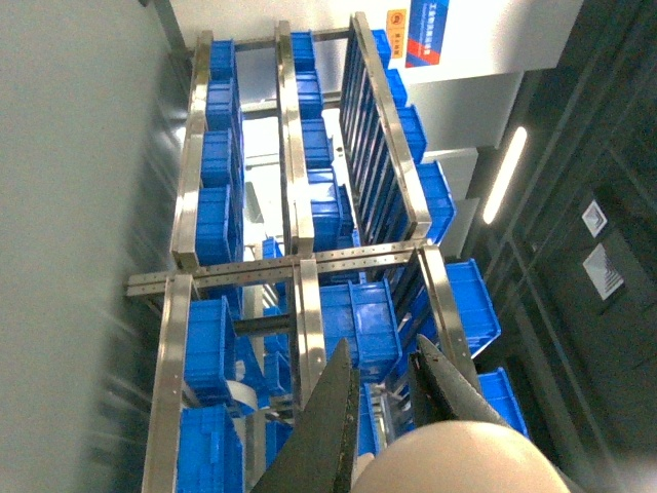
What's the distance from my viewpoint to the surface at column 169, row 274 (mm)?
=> 1795 mm.
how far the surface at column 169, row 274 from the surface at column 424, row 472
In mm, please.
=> 1880 mm.
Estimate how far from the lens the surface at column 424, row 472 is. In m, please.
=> 0.076 m.
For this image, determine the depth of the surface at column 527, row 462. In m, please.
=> 0.060 m.
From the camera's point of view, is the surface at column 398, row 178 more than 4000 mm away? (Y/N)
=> N.
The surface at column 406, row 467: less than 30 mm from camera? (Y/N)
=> N.
